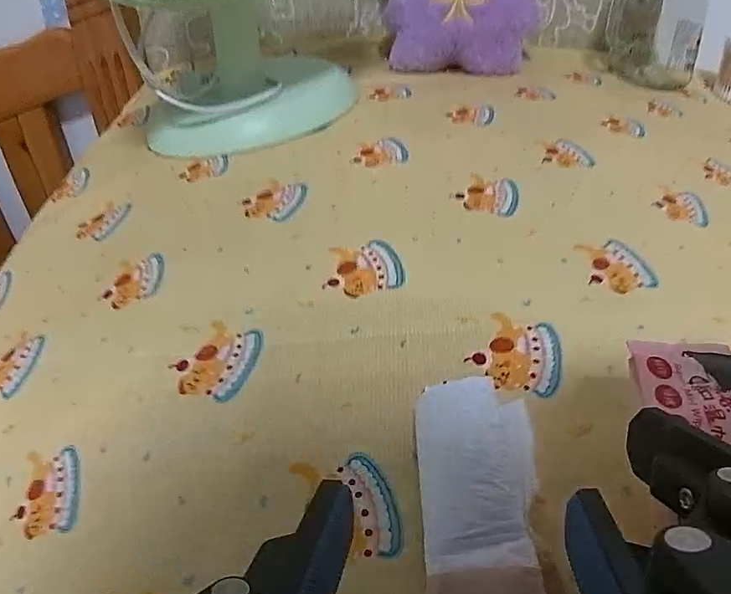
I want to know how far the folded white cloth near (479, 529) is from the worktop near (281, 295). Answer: 13.4 centimetres
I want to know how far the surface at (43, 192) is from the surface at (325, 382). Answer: 61.1 centimetres
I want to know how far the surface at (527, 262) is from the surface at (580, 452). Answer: 10.1 centimetres
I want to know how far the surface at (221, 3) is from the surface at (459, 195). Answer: 18.8 centimetres
